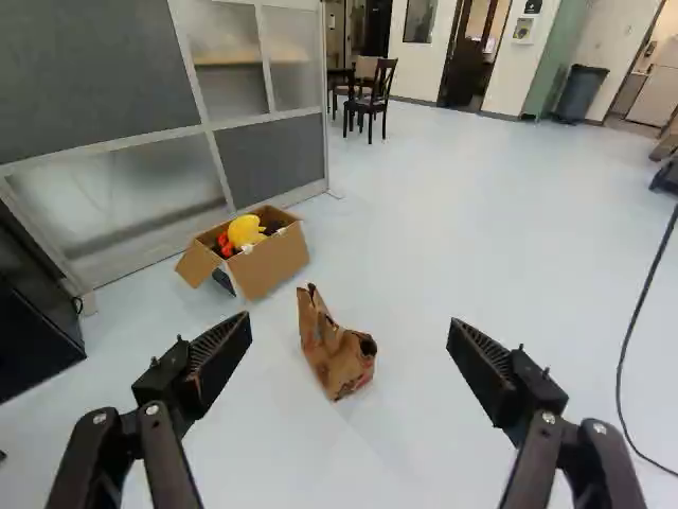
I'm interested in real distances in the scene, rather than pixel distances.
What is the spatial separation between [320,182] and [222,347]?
2176 mm

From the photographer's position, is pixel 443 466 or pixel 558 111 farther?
pixel 558 111

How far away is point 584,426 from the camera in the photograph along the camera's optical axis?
103 mm

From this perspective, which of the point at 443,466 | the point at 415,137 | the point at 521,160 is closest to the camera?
the point at 443,466

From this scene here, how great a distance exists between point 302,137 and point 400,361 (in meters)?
1.613

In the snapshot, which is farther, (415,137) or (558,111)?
(558,111)

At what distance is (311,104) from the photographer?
171.8 centimetres

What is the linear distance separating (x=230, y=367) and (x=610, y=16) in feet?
22.217

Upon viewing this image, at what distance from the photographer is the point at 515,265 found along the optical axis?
152.8 cm

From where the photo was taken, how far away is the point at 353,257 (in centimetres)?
158.4

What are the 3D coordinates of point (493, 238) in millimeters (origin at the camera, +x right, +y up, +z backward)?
(993, 190, -1753)

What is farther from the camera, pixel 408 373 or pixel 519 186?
pixel 519 186

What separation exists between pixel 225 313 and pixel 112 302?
24.12 inches

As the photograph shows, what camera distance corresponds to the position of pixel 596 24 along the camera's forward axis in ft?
12.525

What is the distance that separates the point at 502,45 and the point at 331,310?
5.665 m

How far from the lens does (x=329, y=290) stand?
4.501 ft

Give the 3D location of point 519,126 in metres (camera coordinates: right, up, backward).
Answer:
(2.976, 2.431, -4.384)

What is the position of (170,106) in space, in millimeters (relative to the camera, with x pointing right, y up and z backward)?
(-847, 749, -1174)

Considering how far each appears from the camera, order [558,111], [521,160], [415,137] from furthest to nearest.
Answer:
1. [558,111]
2. [415,137]
3. [521,160]

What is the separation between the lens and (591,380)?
1004 millimetres

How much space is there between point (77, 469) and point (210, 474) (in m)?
0.967

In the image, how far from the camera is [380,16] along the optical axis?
19.045 ft

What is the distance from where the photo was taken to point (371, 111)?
3.220 metres
